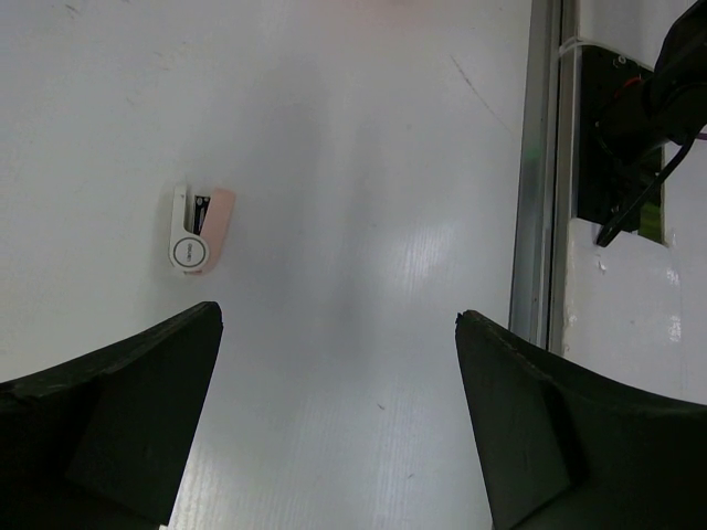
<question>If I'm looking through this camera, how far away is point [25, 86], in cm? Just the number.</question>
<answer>30.5</answer>
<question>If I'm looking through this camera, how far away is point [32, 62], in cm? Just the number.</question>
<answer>30.9</answer>
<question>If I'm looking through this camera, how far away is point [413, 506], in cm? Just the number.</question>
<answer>33.3</answer>
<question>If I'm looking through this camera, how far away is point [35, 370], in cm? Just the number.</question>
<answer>27.8</answer>
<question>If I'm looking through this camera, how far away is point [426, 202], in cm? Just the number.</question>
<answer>38.2</answer>
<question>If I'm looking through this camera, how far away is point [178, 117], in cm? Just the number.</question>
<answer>33.2</answer>
